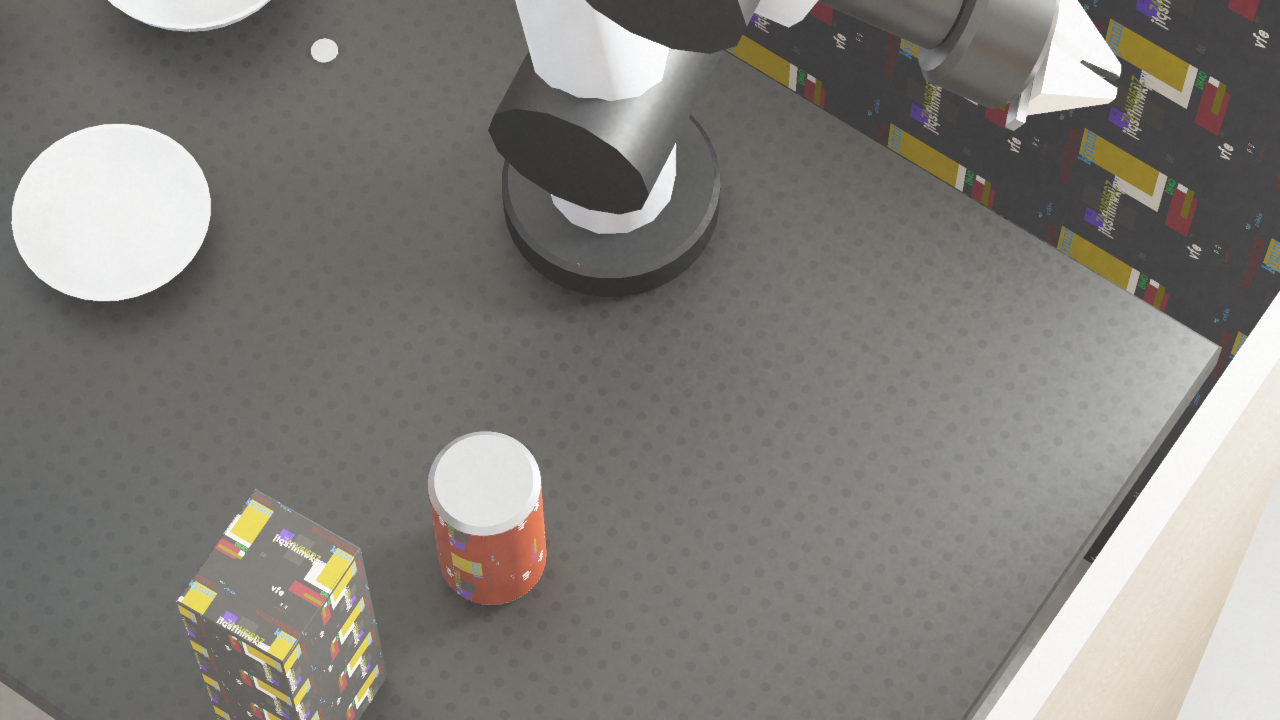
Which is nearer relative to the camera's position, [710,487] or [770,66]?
[710,487]

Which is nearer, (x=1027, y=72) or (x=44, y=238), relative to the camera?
(x=1027, y=72)

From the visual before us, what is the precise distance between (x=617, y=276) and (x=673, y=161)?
0.080 metres

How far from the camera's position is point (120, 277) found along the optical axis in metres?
2.222

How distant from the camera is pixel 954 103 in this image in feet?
8.342

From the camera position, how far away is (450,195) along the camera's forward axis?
2.251m

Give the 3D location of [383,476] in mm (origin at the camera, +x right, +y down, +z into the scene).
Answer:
(-159, 72, 2170)

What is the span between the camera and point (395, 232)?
7.351 feet

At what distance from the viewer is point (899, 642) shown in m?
2.122

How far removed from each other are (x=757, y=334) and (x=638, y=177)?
0.188m

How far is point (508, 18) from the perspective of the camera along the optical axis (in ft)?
7.566

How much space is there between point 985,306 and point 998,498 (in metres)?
0.132

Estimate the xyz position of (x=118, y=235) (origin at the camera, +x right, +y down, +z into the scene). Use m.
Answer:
(-0.334, -0.080, 2.236)

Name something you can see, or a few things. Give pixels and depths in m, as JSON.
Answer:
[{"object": "coin", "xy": [324, 51], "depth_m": 2.294}, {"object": "can", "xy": [488, 517], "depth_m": 2.026}]

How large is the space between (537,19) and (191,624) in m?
0.393

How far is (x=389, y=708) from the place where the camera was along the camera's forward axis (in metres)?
2.106

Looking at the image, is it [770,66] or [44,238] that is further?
[770,66]

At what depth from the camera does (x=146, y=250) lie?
223.1 centimetres
